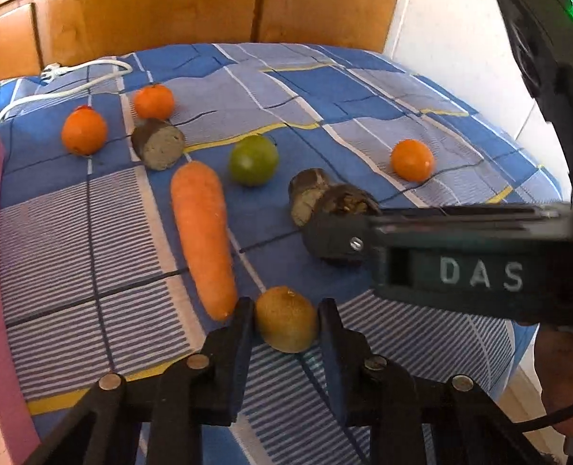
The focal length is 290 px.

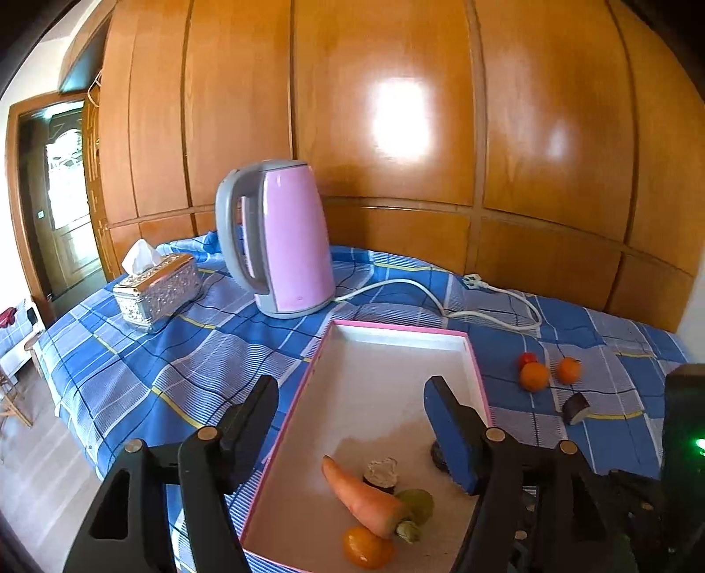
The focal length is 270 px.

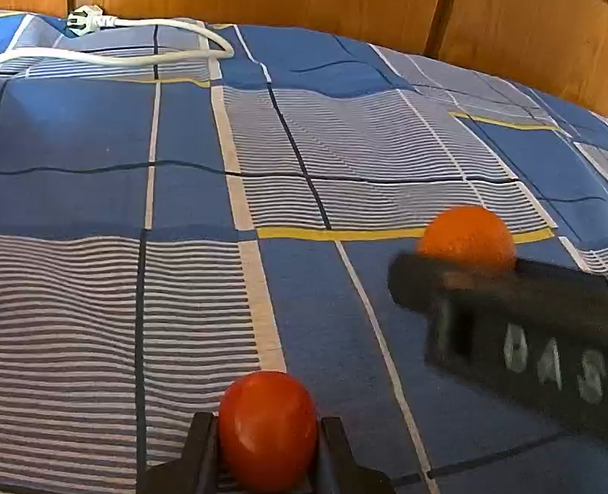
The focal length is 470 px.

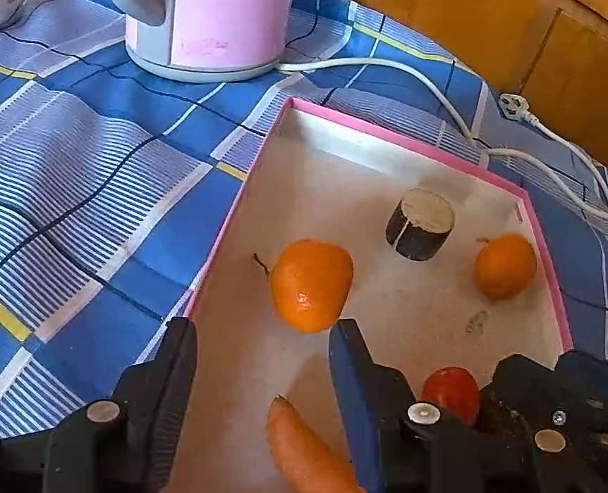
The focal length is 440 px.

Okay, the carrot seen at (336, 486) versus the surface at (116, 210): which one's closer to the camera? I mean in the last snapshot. Looking at the carrot seen at (336, 486) and the surface at (116, 210), what sits nearer the lens is the carrot seen at (336, 486).
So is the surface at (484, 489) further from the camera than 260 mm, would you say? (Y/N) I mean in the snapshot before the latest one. N
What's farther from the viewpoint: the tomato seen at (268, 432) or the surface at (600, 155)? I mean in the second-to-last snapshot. Depth comparison of the tomato seen at (268, 432) and the surface at (600, 155): the farther is the surface at (600, 155).
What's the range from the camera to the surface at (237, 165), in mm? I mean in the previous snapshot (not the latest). Along the camera's viewing axis, the surface at (237, 165) is 223 mm out.
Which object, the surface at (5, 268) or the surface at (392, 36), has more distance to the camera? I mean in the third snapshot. Out of the surface at (5, 268) and the surface at (392, 36), the one further from the camera is the surface at (392, 36).
